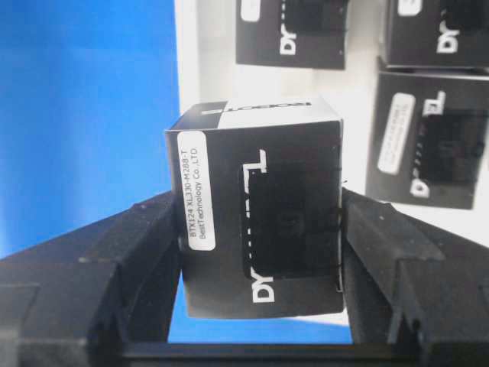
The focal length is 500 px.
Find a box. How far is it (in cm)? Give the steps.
Location: (255, 164)
Edges: (176, 214), (340, 204)
Size in pixels = √((340 - 176)² + (214 - 204)²) = 164 px
Actual size ≈ 4.1 cm
Distance from the camera = focal length · actual size / size in pixels = 500 · 4.1 / 164 = 12.5 cm
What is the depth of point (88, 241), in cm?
10.4
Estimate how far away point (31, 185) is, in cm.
32.6
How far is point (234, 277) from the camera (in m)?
0.132
